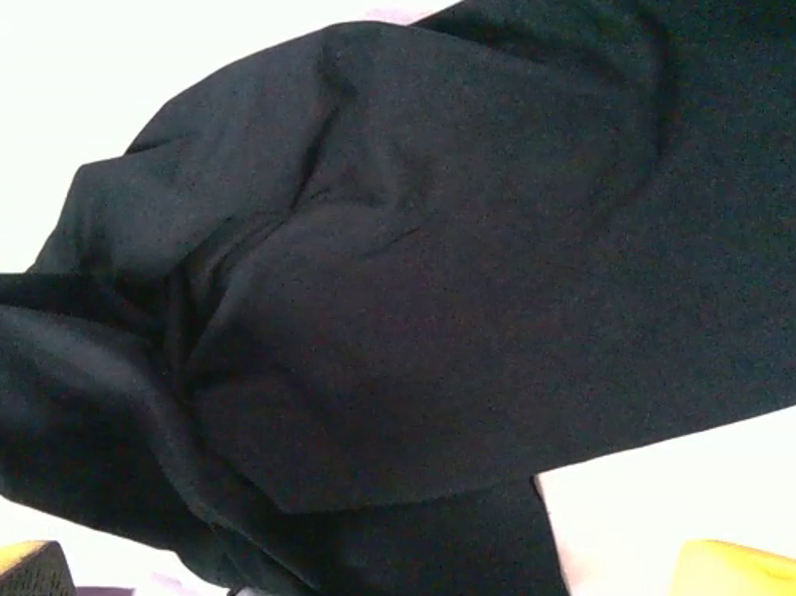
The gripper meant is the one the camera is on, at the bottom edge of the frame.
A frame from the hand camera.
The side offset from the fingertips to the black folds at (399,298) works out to 1.6 cm to the right.
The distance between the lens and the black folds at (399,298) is 31.3 cm.
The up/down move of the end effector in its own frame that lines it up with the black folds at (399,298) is 4.7 cm down.
